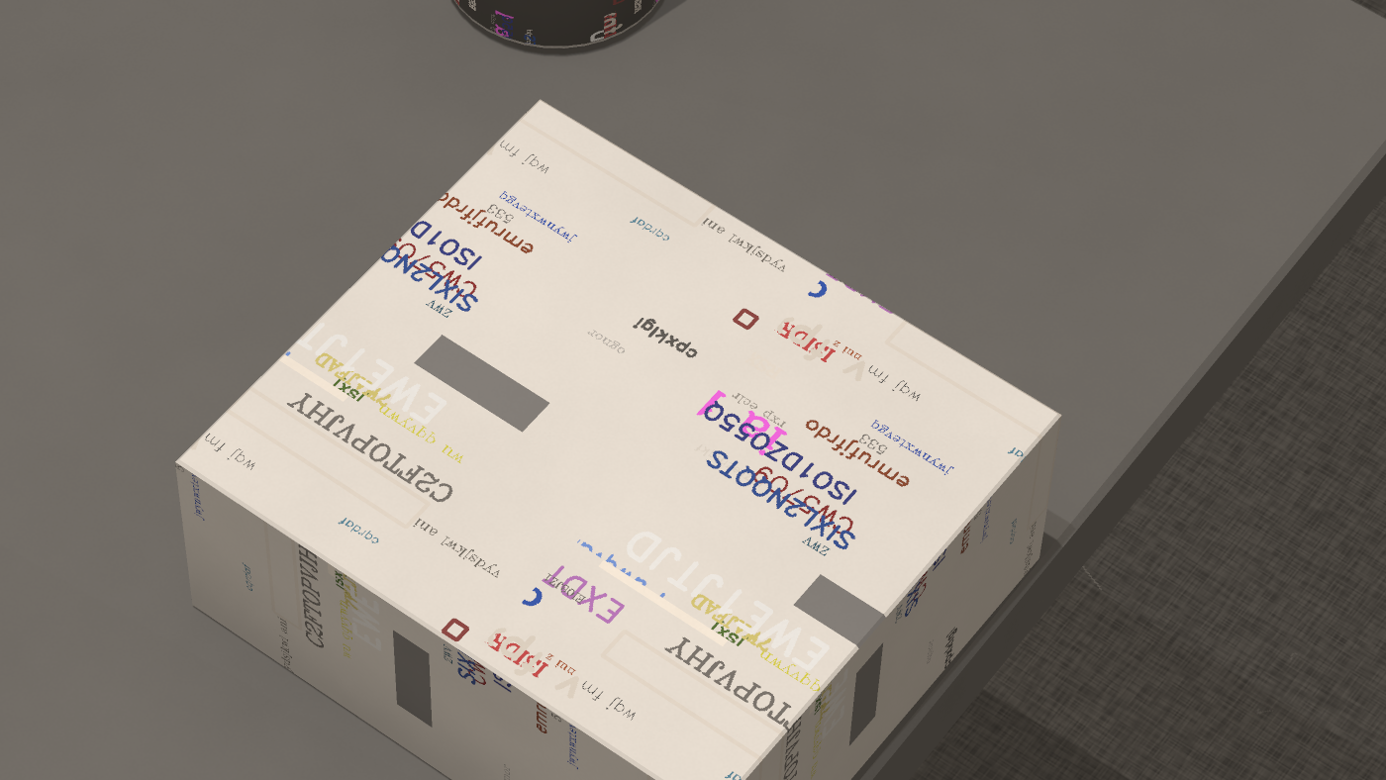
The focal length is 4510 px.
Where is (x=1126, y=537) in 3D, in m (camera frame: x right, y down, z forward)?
(0.204, 0.070, 2.120)

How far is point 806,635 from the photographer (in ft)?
3.556

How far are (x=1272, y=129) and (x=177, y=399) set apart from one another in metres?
0.316

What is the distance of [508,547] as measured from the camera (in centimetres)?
109.7

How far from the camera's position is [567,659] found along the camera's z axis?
3.538 feet

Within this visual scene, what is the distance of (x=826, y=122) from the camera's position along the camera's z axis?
126.2 cm

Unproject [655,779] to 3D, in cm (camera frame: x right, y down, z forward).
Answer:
(-0.9, 9.2, 106.0)

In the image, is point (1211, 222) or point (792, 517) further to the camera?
point (1211, 222)

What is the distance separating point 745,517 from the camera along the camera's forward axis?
1.103m

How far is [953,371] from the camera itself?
1131mm

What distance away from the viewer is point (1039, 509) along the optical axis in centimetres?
115.2

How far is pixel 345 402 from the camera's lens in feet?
3.676

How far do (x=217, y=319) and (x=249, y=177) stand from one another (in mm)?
49

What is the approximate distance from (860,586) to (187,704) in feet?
0.592

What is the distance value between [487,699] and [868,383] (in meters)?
0.127

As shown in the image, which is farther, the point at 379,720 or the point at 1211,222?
the point at 1211,222

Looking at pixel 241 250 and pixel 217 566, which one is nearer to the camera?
pixel 217 566

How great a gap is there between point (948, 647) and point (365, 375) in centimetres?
16.4

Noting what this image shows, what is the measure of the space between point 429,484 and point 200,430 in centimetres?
11.1

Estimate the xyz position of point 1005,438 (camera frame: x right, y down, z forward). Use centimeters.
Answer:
(7.8, 1.2, 111.9)

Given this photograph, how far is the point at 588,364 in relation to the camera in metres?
1.129
